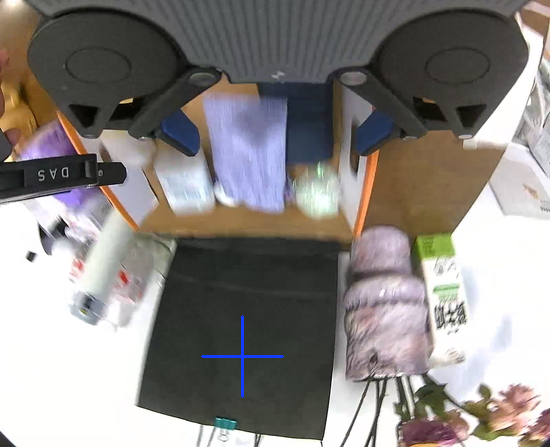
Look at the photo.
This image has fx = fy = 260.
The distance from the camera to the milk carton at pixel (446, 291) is 13.5 inches.
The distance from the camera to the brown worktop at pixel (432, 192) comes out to 13.1 inches.
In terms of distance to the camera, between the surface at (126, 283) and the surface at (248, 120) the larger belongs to the surface at (126, 283).
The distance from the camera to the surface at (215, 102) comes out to 9.5 inches.
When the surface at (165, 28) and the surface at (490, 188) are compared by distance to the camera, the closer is the surface at (165, 28).
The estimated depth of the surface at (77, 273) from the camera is 16.7 inches.
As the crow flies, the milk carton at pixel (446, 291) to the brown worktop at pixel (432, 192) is 6.5 inches.
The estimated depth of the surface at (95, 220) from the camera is 15.6 inches.
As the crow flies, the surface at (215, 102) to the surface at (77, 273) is 18.8 inches.
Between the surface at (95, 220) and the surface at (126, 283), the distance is 5.3 inches.
